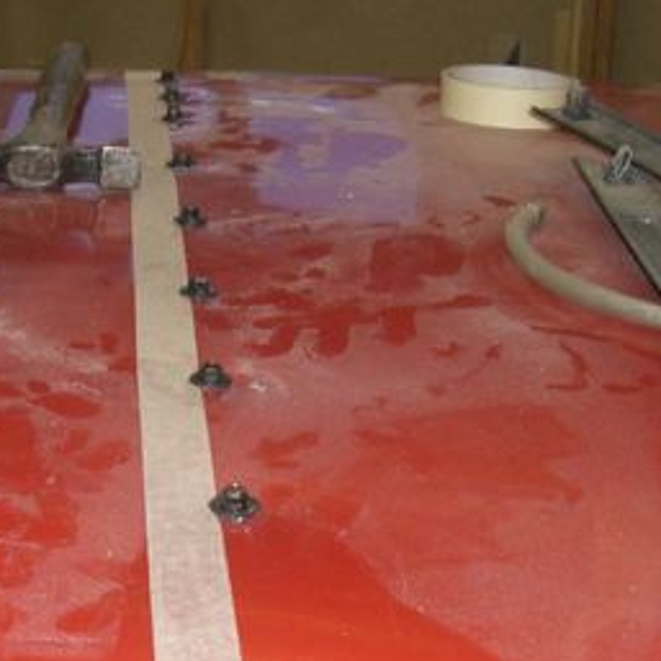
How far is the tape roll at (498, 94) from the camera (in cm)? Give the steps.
Edge pixels: (439, 83), (570, 93)
Actual size ≈ 8.5 cm
Size in the image = √((570 − 439)² + (93 − 83)²) = 131 px
Focal length ≈ 1810 px
Distance = focal length × actual size / size in the image = 1810 × 8.5 / 131 = 117.4 cm
